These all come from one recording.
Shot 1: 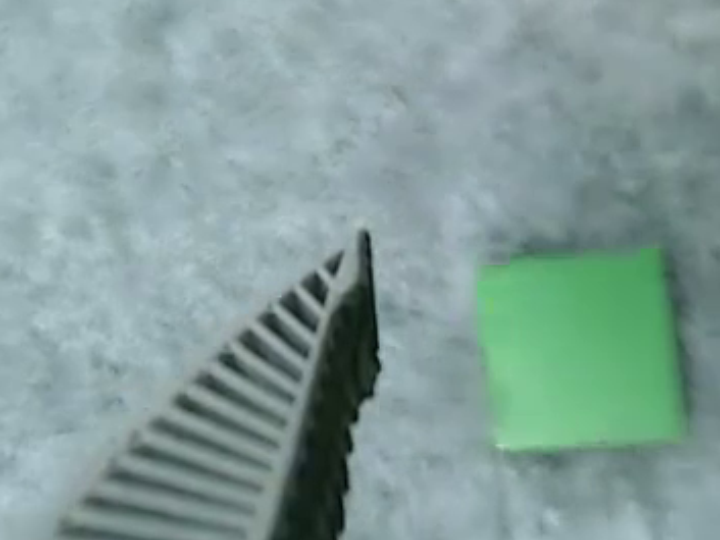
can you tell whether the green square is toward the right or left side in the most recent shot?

right

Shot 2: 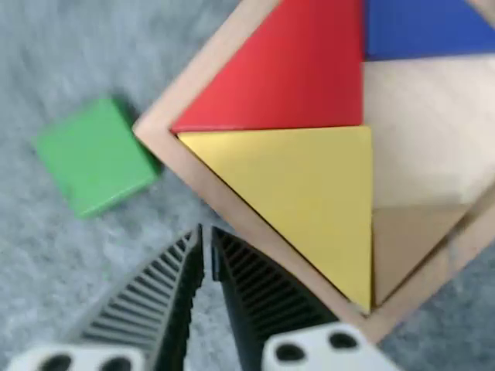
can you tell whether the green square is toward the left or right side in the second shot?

left

